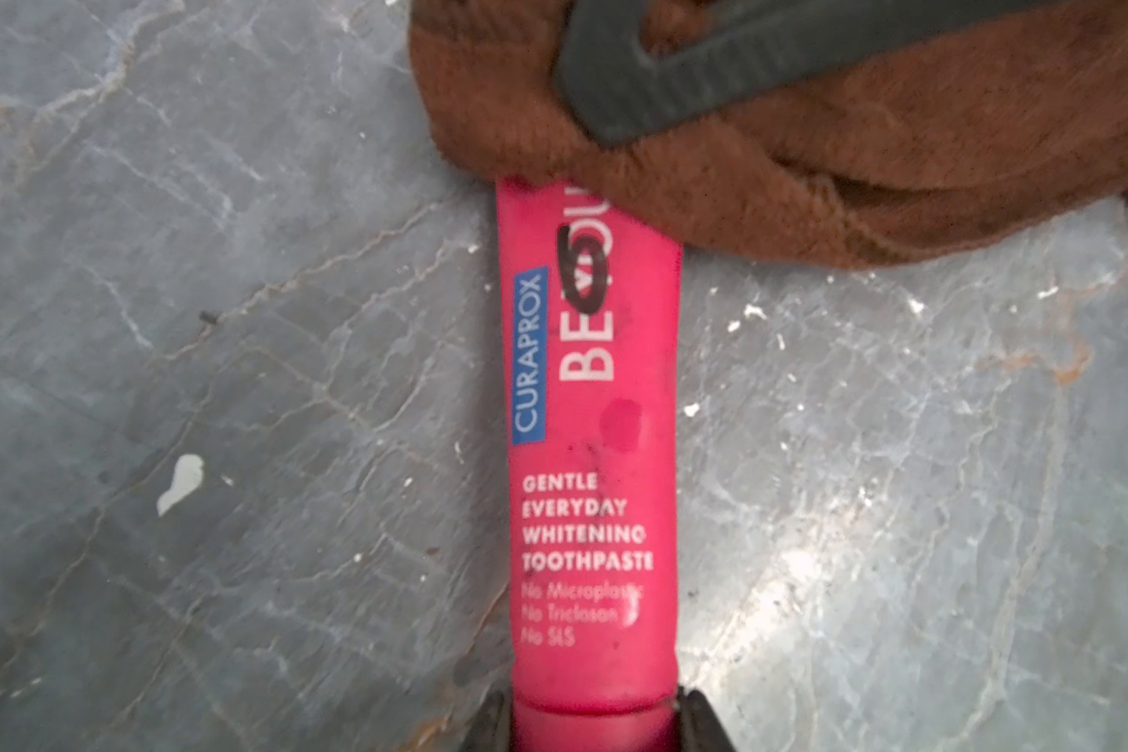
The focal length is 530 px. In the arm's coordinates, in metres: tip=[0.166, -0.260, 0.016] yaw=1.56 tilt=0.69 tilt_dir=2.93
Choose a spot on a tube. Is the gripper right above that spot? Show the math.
Tube: at (589, 445)
Where the gripper would land: (592, 713)
Gap right in the image ≈ -0.003 m
Gap up in the image ≈ 0.043 m
Image right, in the arm's axes = (cos(yaw), sin(yaw)) = (cos(1.56), sin(1.56)) = (0.011, 1.000)
Image up, in the arm's axes = (-sin(yaw), cos(yaw)) = (-1.000, 0.011)
Move = gap right × image right + gap up × image up = -0.003 × (0.011, 1.000) + 0.043 × (-1.000, 0.011) = (-0.043, -0.003) m
Target = tip + move = (0.166, -0.260) + (-0.043, -0.003) = (0.123, -0.263) m
Distance to move = √((-0.043)² + (-0.003)²) = 0.043 m
Lined up (within 0.02 m)? 0.043 ≥ 0.02, so no
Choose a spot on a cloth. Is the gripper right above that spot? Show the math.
Cloth: at (902, 151)
Where the gripper would land: (592, 713)
Gap right in the image ≈ 0.052 m
Gap up in the image ≈ 0.094 m
Image right, in the arm's axes = (cos(yaw), sin(yaw)) = (cos(1.56), sin(1.56)) = (0.011, 1.000)
Image up, in the arm's axes = (-sin(yaw), cos(yaw)) = (-1.000, 0.011)
Move = gap right × image right + gap up × image up = 0.052 × (0.011, 1.000) + 0.094 × (-1.000, 0.011) = (-0.093, 0.053) m
Target = tip + move = (0.166, -0.260) + (-0.093, 0.053) = (0.073, -0.207) m
Distance to move = √((-0.093)² + 0.053²) = 0.107 m
Lined up (within 0.02 m)? 0.107 ≥ 0.02, so no
